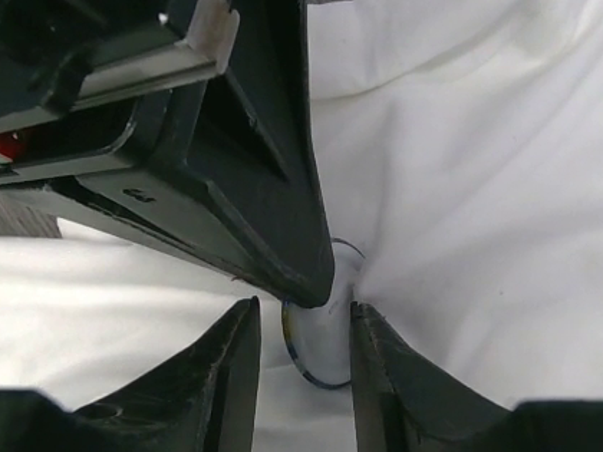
Q1. From the brooch at (x=319, y=353), how far is point (x=102, y=108)?
A1. 0.108 m

Q2. Estimate the extra distance from the camera to point (x=507, y=336) compared with point (x=102, y=108).
A2. 0.089 m

Q3. How far away does point (x=59, y=23) sit from the point where this was shot?
A3. 0.069 m

Q4. How far is the brooch at (x=319, y=353) from me, looking through this camera?
A4. 0.167 m

